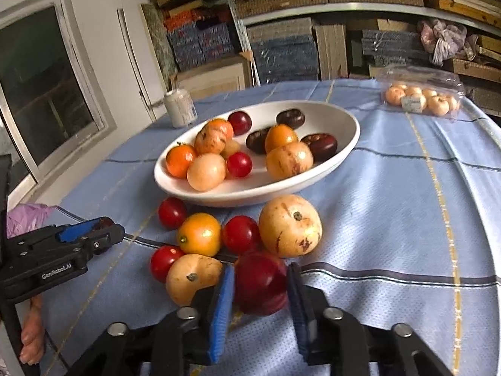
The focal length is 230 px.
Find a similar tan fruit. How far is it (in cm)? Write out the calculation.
Position in the image: (290, 227)
Endpoints: (282, 196), (298, 256)
Size in the image = sqrt((298 - 282)^2 + (256 - 196)^2) = 62 px
True size ≈ 4.5 cm
Depth = focal length * true size / size in the image = 230 * 4.5 / 62 = 16.7 cm
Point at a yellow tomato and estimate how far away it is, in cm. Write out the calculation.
Position in the image: (198, 235)
Endpoints: (177, 230), (221, 237)
Size in the image = sqrt((221 - 177)^2 + (237 - 230)^2) = 45 px
True size ≈ 3.5 cm
Depth = focal length * true size / size in the image = 230 * 3.5 / 45 = 17.9 cm
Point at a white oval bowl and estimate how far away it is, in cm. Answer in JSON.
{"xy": [332, 123], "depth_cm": 28.7}
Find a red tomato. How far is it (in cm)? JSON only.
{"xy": [160, 263], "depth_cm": 16.4}
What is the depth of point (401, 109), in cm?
33.4
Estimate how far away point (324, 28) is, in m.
0.951
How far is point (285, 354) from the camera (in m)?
0.120
